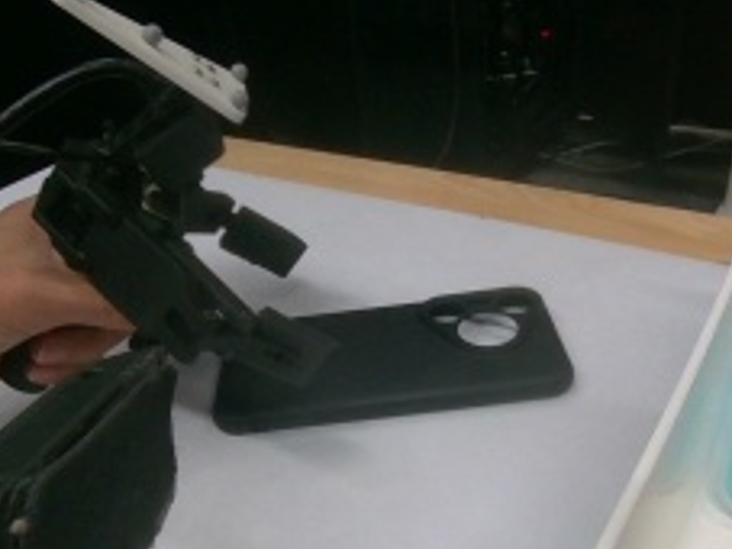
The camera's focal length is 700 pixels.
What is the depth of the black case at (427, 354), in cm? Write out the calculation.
Physical size ≈ 16.3 cm
Edge pixels: (216, 381), (559, 338)
Size in pixels = √((559 - 216)² + (381 - 338)²) = 346 px
Depth = focal length × physical size / size in pixels = 700 × 16.3 / 346 = 33.0 cm
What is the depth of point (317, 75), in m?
1.59
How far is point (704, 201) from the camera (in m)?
1.75
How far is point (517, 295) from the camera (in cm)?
36.0
